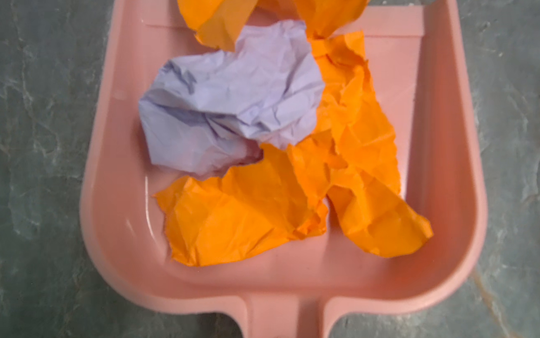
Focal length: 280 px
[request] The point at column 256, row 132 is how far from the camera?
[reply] 3.9 inches
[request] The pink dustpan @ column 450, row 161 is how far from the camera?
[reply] 4.1 inches
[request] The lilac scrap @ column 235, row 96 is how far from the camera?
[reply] 3.9 inches
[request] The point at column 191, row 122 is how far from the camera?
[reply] 4.2 inches
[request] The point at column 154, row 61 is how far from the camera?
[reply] 5.2 inches
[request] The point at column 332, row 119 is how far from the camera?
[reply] 4.3 inches
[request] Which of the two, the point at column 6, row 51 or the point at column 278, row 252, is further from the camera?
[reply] the point at column 6, row 51
